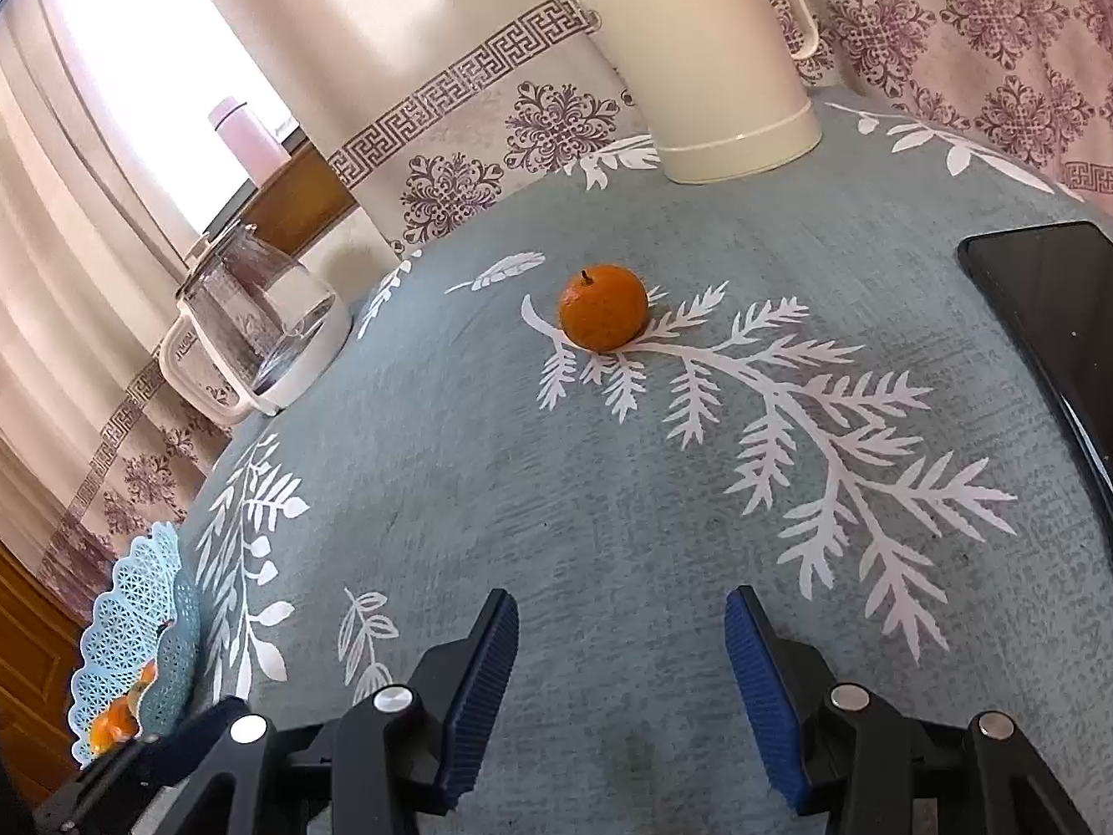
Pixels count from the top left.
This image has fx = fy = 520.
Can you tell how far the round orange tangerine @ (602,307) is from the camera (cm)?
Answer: 21.0 cm
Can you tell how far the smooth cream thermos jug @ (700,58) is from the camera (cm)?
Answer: 23.9 cm
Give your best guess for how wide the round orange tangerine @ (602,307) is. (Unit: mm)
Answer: 41 mm
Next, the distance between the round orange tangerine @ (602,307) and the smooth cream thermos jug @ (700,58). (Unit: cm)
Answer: 19.4 cm
